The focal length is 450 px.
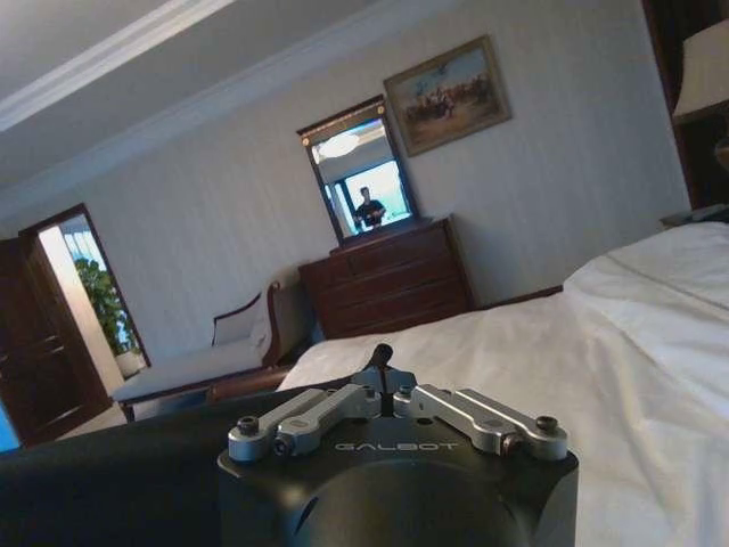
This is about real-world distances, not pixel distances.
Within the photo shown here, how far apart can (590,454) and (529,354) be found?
39.7 cm

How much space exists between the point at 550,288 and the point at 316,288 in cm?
177.0

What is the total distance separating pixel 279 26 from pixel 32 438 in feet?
13.639

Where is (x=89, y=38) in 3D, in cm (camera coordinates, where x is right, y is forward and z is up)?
(-166.6, 271.1, 147.5)

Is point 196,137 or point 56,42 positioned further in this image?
point 196,137

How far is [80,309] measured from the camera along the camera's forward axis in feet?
15.812

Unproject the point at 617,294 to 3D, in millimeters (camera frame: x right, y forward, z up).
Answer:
(642, 1102, -42)

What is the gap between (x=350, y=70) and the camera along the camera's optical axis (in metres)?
3.393

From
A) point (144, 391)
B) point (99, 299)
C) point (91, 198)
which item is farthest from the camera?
point (99, 299)

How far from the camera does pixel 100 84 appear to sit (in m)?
2.988

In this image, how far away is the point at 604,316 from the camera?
1.121 meters

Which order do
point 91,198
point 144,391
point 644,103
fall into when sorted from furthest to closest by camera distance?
point 91,198, point 144,391, point 644,103

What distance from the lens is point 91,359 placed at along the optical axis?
4773 mm

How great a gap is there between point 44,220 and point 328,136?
10.043 ft

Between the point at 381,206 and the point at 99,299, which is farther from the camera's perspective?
the point at 99,299

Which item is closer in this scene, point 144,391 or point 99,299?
point 144,391

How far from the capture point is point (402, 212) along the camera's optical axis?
351.7 cm

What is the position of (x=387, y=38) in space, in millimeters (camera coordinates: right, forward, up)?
(206, 3282, 1776)

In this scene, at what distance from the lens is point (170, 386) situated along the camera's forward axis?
3.542 metres

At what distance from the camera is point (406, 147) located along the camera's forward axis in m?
3.420

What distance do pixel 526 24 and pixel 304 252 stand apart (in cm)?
236.7

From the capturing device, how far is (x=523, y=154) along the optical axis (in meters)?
3.241

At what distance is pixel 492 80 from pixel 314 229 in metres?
1.767
